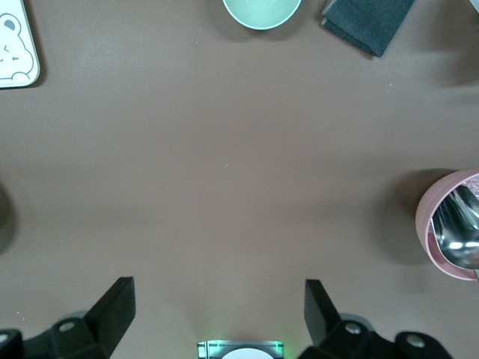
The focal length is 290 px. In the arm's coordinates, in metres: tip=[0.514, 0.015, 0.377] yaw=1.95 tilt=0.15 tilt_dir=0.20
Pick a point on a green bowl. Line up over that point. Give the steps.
Green bowl: pixel (255, 14)
Where the gripper would land: (238, 158)
Error right in the image ≈ 0.030 m
Error up in the image ≈ 0.232 m
Image right, in the arm's axes = (cos(yaw), sin(yaw)) = (cos(1.95), sin(1.95)) = (-0.370, 0.929)
Image up, in the arm's axes = (-sin(yaw), cos(yaw)) = (-0.929, -0.370)
Move = error right × image right + error up × image up = 0.030 × (-0.370, 0.929) + 0.232 × (-0.929, -0.370) = (-0.227, -0.058) m
Target = tip + move = (0.514, 0.015) + (-0.227, -0.058) = (0.287, -0.043) m
Length of the move = √((-0.227)² + (-0.058)²) = 0.234 m
Lined up to begin with (within 0.02 m)? 0.234 ≥ 0.02, so no
